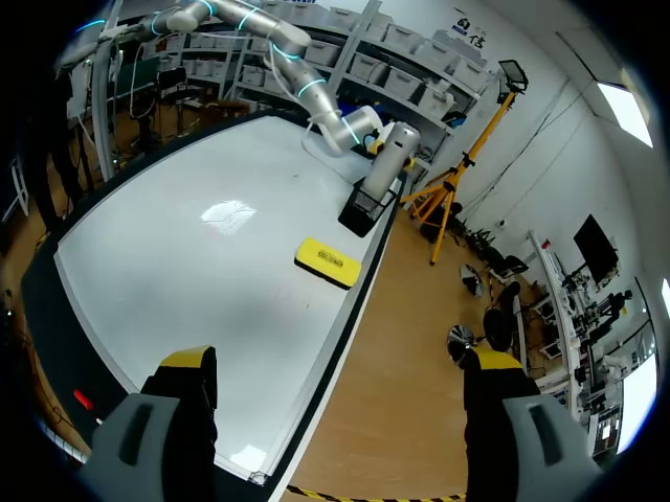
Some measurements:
<question>Please tell me how long the yellow eraser at (321, 260) is.</question>
<answer>Approx. 11.1 cm</answer>
<question>How far off is the yellow eraser at (321, 260) from whoever took this picture?</question>
<answer>Approx. 36.7 cm</answer>
